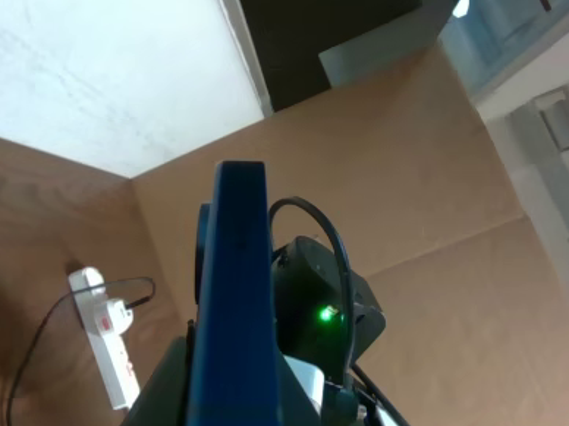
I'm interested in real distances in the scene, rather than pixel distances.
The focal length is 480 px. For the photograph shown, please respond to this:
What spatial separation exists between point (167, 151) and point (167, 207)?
146 millimetres

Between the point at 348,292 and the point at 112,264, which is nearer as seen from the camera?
the point at 348,292

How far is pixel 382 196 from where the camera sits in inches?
41.24

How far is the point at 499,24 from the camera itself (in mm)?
3073

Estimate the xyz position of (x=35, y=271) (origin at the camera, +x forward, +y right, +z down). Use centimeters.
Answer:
(59.7, -32.8, 7.8)

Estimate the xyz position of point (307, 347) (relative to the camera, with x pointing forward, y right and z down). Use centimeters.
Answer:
(25.9, 1.1, 7.1)

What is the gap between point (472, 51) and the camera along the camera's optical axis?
10.028 feet

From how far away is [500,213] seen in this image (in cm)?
101.6

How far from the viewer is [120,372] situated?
26.48 inches

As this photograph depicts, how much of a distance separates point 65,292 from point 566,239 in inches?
133.34

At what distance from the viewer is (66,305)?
64.2 cm

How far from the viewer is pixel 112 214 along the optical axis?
930mm

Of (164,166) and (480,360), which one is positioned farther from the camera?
(164,166)

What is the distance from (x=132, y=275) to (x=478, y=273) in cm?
69.7

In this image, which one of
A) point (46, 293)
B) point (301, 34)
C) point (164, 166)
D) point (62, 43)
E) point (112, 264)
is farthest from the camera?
point (164, 166)

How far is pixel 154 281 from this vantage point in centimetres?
102.9

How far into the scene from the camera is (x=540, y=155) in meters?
3.266

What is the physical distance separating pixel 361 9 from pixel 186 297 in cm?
73.1

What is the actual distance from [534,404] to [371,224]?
0.463m

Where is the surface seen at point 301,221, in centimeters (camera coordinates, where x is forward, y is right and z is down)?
(105.4, 3.3, 1.8)

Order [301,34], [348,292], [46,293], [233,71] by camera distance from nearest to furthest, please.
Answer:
[348,292] < [46,293] < [233,71] < [301,34]

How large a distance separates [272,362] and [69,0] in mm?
456
